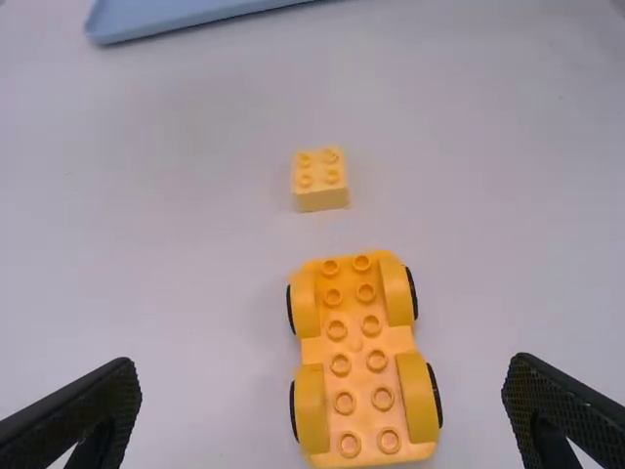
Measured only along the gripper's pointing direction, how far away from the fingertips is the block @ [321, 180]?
0.151 meters
